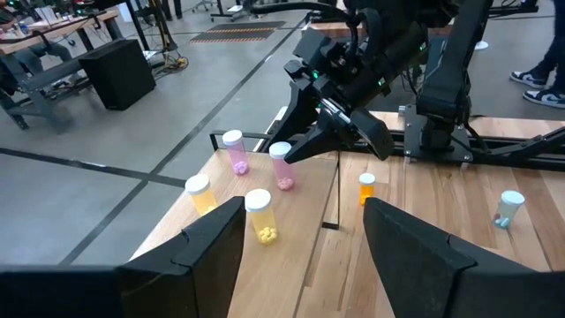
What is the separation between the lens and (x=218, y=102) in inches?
109.05

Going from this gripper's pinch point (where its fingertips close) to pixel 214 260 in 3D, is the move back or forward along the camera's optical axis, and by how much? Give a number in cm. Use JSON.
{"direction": "back", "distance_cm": 4.1}

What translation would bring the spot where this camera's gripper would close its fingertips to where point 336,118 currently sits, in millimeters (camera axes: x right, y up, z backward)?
(44, 63, -187)

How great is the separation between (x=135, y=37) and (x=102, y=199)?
280.5 centimetres

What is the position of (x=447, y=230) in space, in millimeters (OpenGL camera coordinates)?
(258, -111, -450)

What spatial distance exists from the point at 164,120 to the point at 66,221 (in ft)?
3.854

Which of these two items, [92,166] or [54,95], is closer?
[92,166]

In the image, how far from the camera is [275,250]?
0.990ft

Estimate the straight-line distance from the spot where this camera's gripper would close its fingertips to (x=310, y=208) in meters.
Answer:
0.234

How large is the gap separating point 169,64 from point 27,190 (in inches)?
84.30

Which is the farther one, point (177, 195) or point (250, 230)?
point (177, 195)

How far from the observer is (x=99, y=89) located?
2.876 metres

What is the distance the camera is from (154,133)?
2.475m

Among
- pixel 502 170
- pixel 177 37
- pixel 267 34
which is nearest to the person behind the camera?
pixel 502 170

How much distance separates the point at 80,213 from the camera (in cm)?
181.7

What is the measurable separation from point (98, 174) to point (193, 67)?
6.573 feet

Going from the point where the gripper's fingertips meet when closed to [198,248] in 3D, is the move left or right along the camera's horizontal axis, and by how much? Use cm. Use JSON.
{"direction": "left", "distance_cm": 3.0}

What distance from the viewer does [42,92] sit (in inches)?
113.43

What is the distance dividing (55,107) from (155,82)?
1137mm

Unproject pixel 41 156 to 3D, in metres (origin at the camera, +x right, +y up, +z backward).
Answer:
(-2.089, 0.038, -2.436)

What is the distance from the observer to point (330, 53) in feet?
0.951

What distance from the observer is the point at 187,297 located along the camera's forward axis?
54mm

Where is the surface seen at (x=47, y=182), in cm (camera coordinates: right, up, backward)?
(-178.8, -16.0, -213.2)

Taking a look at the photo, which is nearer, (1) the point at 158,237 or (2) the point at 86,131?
(1) the point at 158,237

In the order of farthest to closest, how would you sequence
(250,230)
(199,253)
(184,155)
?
(184,155)
(250,230)
(199,253)

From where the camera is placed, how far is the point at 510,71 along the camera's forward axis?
2.557 m

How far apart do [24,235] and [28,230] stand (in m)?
0.035
